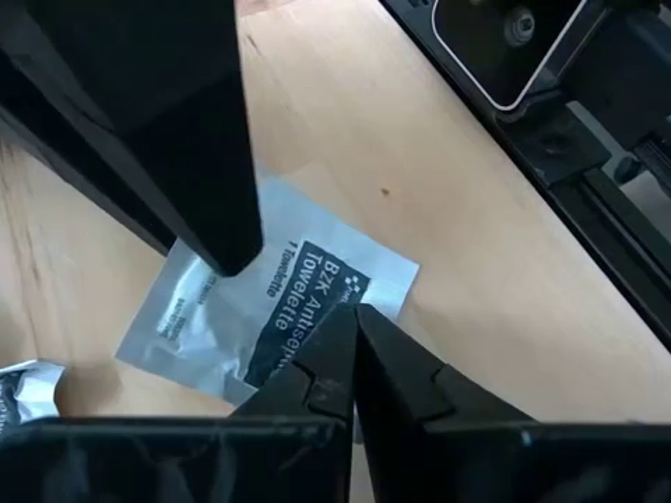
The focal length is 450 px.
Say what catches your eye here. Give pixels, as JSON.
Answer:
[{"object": "towelette packet", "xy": [270, 310]}]

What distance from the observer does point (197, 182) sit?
0.075 metres

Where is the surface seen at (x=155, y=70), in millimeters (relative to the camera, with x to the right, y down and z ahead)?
(-25, -26, 63)

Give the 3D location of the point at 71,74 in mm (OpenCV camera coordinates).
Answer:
(-34, -23, 57)

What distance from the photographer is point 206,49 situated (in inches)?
2.59

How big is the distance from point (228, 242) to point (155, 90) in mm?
32

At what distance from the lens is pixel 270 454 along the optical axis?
3.4 cm

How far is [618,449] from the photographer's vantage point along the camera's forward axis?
0.036 m

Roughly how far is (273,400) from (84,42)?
0.053 metres

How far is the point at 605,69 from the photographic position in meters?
0.107

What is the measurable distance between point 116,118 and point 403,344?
0.196 feet

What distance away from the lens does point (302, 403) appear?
62mm

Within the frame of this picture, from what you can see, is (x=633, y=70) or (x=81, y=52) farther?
(x=633, y=70)

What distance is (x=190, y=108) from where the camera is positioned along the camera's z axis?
0.068 m

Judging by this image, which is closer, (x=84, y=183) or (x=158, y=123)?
(x=158, y=123)

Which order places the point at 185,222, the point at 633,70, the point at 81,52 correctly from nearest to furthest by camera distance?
the point at 81,52, the point at 185,222, the point at 633,70

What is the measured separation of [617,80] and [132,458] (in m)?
0.121

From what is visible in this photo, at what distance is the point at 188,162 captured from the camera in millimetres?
72
